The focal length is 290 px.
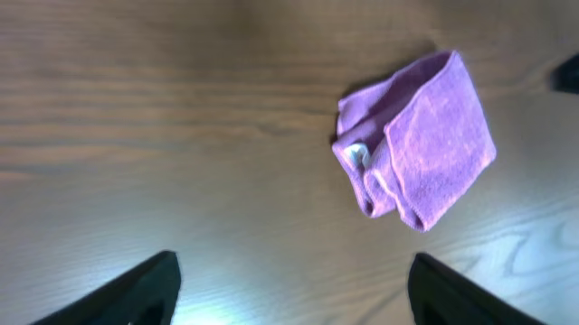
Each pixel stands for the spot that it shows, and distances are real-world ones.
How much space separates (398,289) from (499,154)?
20.9cm

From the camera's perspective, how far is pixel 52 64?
0.680 feet

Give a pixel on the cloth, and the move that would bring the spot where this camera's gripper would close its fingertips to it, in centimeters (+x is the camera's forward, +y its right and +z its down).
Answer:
(418, 140), offset (16.9, 11.4, -5.4)

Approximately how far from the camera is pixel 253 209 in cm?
25.6

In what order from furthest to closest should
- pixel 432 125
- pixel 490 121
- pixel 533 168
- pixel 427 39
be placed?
pixel 533 168, pixel 490 121, pixel 427 39, pixel 432 125

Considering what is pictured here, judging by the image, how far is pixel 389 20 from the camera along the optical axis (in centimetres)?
30.3

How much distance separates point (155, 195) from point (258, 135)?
9.6 cm

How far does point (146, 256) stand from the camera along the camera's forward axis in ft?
0.748

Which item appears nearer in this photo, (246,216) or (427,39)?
(246,216)

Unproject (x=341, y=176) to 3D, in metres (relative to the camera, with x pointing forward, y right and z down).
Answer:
(0.285, 0.047, 0.013)

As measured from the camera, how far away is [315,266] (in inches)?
10.87

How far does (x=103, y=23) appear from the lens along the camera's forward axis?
0.218 m

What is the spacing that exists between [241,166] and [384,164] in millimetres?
123

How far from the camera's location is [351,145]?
10.47 inches

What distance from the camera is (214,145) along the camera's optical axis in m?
0.245

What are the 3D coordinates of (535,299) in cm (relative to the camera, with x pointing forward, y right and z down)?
(37.9, 31.6, 17.8)

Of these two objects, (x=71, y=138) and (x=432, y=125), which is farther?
(x=432, y=125)

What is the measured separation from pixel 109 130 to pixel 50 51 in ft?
0.218

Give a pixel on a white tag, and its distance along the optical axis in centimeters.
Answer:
[359,155], 26.8 centimeters
